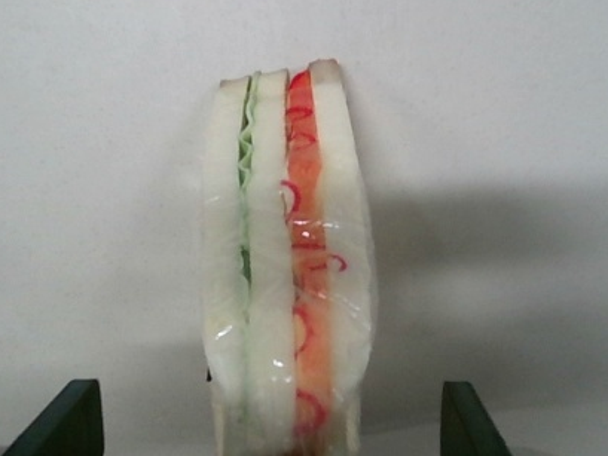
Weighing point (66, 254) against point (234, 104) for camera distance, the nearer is point (234, 104).
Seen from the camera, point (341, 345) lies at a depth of 0.15 meters.
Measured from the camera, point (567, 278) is 0.23 meters away.
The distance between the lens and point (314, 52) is 0.22 meters.
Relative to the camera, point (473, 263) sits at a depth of 0.23 meters.
